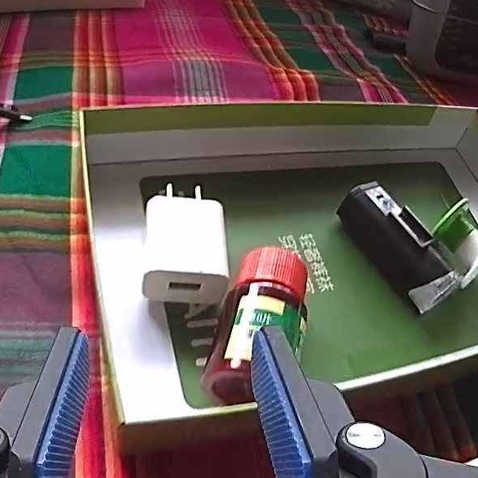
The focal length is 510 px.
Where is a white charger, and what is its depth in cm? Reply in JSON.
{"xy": [188, 269], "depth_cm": 18.8}
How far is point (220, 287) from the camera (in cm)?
19.4
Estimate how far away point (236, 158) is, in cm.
26.3
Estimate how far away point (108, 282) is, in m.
0.205
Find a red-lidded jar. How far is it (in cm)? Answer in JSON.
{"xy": [270, 288], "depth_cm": 17.4}
